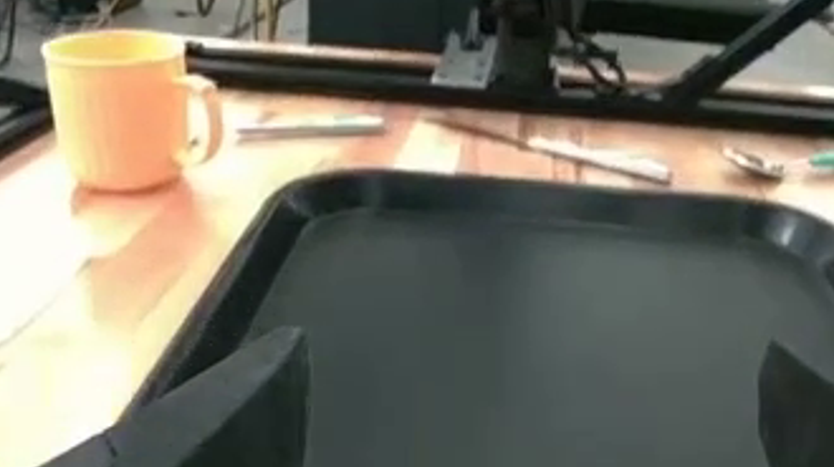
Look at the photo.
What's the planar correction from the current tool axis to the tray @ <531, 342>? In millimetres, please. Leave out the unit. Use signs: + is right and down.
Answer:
[23, 136]
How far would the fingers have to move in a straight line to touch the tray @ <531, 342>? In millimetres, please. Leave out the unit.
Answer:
294
